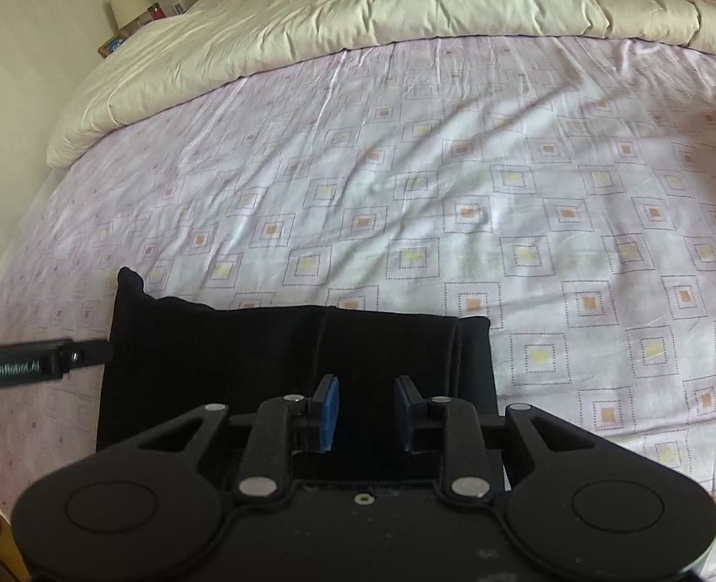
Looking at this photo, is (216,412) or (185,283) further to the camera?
(185,283)

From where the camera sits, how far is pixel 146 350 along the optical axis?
0.919 feet

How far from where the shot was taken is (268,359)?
254mm

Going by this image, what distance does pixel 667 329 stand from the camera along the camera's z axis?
19.2 cm

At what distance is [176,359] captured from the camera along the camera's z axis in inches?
10.64

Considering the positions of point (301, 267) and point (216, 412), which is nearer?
point (216, 412)

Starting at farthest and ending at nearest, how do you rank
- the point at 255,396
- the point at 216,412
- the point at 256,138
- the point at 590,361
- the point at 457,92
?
the point at 256,138
the point at 457,92
the point at 255,396
the point at 590,361
the point at 216,412

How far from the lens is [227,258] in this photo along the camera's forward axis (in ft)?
1.092

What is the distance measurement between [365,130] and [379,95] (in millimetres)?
79

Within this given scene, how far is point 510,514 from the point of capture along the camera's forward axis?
0.152ft

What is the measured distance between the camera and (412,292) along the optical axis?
26.6 cm

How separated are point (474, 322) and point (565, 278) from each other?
8.2cm

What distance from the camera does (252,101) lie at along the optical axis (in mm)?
494

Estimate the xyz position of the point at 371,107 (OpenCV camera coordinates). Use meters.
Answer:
(0.016, -0.222, 0.399)

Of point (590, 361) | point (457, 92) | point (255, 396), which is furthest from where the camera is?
point (457, 92)

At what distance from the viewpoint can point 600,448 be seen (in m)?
0.058

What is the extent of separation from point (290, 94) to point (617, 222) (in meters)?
0.455

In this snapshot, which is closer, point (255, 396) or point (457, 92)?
point (255, 396)

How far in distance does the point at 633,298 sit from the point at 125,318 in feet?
1.433

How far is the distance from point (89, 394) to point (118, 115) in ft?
2.034

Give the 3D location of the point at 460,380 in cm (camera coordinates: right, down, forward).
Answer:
(6.5, 5.7, 22.0)

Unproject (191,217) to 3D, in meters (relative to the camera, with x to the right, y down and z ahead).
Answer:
(-0.191, -0.084, 0.381)

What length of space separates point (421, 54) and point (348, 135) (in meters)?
0.219
